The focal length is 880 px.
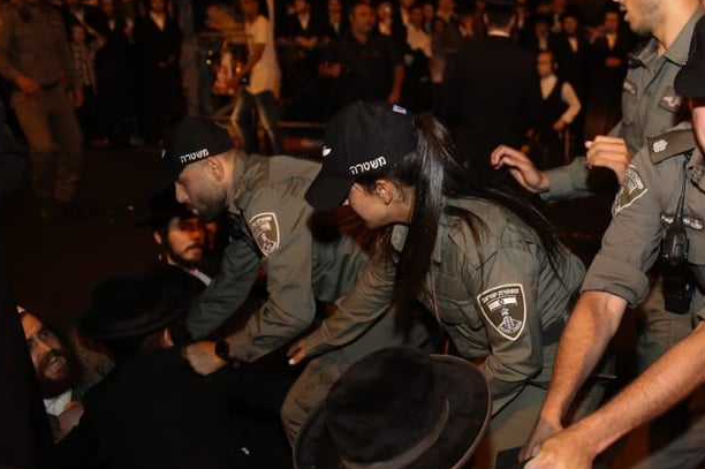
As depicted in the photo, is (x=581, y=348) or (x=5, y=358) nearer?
(x=581, y=348)

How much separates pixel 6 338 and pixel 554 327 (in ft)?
6.08

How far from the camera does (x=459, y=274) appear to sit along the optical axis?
2.76 meters

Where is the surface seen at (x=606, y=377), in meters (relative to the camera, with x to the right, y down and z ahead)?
(0.88, 0.49, 2.95)

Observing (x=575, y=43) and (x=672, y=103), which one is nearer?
(x=672, y=103)

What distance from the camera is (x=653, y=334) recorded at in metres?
3.33

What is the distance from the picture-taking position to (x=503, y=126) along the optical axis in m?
6.34

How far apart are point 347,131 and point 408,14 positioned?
8966 millimetres

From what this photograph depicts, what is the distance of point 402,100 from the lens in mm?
10386

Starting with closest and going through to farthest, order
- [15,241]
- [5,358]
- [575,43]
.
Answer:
1. [5,358]
2. [15,241]
3. [575,43]

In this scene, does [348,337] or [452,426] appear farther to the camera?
[348,337]

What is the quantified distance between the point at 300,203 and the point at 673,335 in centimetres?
152

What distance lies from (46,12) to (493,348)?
7.18 m

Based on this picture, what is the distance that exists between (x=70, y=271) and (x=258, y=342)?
4.36 metres

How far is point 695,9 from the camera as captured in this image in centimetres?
332

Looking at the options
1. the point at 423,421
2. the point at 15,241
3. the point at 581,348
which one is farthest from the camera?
the point at 15,241

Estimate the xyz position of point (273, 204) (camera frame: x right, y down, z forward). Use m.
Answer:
(-0.29, -0.11, 3.44)

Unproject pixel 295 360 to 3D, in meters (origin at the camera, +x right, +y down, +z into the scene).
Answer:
(-0.21, 0.48, 3.43)

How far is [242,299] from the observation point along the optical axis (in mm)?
3732

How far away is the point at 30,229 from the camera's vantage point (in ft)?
28.2

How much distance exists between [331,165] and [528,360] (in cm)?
85

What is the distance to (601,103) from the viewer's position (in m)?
10.5

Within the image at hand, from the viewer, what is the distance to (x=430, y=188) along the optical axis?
2.77 m
